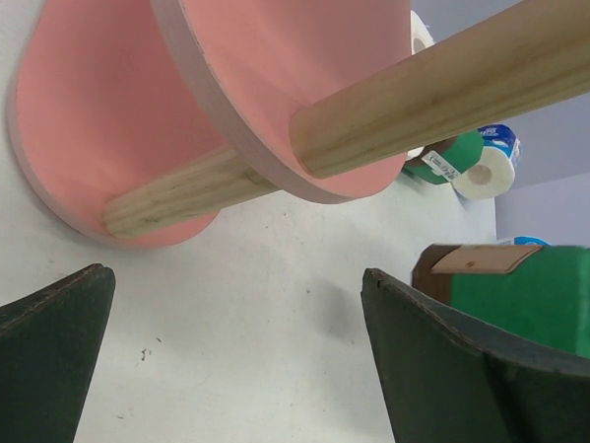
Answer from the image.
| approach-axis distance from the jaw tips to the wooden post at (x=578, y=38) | 2.1 cm. |
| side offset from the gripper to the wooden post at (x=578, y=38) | 8.6 cm right. |
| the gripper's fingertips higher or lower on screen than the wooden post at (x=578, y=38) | Lower. |
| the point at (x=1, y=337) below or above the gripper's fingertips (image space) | Below. |
